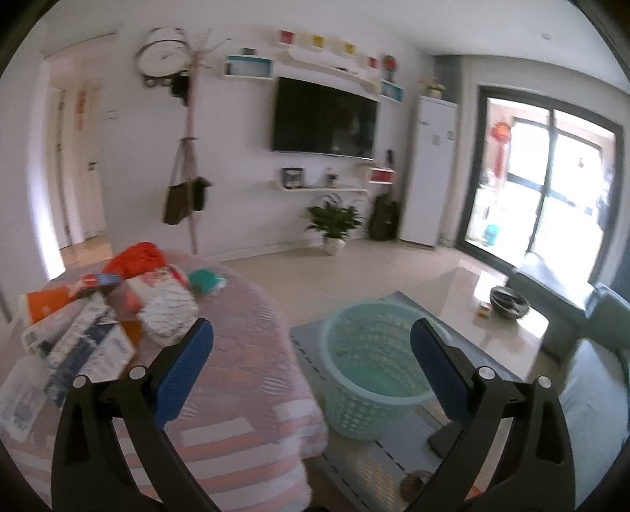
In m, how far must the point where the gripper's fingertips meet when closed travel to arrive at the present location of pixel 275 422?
0.138

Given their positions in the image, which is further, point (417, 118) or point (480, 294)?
point (417, 118)

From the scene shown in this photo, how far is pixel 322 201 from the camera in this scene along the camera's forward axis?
2.213 meters

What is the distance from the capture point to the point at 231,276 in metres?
0.406

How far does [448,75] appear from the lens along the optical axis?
2034 millimetres

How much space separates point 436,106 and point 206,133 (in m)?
2.255

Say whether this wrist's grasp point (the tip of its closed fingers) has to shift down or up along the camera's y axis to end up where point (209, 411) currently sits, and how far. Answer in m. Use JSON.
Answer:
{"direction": "down", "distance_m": 0.115}

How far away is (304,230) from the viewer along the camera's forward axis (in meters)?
2.239

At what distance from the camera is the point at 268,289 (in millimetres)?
1640

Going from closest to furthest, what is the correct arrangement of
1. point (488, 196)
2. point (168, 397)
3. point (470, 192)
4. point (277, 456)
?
point (168, 397) → point (277, 456) → point (470, 192) → point (488, 196)

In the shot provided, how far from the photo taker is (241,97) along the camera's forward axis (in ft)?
4.766

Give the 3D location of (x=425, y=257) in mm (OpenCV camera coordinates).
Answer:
(1176, 9, 2382)

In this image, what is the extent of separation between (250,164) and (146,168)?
80.5cm

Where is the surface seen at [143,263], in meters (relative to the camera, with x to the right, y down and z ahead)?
(-0.300, 0.011, 0.351)

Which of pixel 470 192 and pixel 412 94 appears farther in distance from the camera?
pixel 470 192

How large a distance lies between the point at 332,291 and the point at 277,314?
4.522 feet

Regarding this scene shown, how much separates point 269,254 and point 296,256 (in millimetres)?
245

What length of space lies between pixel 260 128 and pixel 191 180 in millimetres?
682

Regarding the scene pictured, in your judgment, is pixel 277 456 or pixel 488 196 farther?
pixel 488 196

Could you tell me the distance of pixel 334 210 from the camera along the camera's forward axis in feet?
6.846

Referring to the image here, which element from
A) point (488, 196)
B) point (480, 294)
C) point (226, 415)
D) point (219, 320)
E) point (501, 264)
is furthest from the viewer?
point (488, 196)

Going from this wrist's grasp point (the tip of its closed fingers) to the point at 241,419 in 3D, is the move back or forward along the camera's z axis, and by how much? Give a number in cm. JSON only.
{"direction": "forward", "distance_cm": 5.6}

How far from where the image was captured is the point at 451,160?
217.1cm

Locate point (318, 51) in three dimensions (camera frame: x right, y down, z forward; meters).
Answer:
(0.032, -1.750, 1.517)

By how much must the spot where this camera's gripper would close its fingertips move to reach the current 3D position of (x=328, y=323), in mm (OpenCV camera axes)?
(25, 90, 317)

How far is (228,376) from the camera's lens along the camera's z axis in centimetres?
22.9

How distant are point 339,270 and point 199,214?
119.9cm
